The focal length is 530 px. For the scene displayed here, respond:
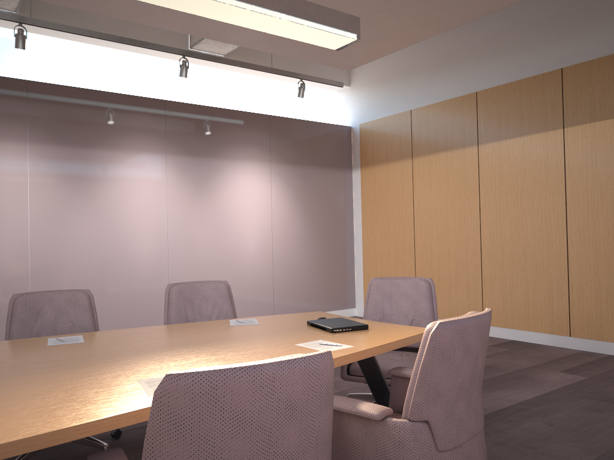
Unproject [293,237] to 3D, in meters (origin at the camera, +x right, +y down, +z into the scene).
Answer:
(-0.20, 0.11, 7.80)

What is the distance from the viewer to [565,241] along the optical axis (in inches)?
226

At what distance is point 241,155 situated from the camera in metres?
7.32

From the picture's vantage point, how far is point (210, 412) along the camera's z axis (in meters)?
1.23

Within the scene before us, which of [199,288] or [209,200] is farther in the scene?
[209,200]

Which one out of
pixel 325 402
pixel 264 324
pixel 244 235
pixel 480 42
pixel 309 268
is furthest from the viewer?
pixel 309 268

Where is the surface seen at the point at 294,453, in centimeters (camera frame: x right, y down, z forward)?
(-3, 57, 136)

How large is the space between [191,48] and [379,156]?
308cm

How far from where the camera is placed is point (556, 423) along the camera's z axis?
348cm

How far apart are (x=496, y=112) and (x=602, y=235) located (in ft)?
6.27

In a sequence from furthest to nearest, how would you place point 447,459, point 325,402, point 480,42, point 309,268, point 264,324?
point 309,268, point 480,42, point 264,324, point 447,459, point 325,402

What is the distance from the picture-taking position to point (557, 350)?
5676 mm

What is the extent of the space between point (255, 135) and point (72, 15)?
104 inches

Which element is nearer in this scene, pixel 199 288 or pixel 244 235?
pixel 199 288

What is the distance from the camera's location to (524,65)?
6.13m

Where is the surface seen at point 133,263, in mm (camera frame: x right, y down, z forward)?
(-2085, 400, 6386)

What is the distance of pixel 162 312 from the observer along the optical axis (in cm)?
659

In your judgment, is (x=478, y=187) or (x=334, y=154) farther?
(x=334, y=154)

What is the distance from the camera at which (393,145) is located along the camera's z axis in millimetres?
7788

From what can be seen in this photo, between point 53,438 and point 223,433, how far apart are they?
0.52m

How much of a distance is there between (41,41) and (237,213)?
3090 mm

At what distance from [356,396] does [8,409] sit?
258 centimetres

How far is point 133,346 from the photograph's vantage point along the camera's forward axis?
8.37 feet
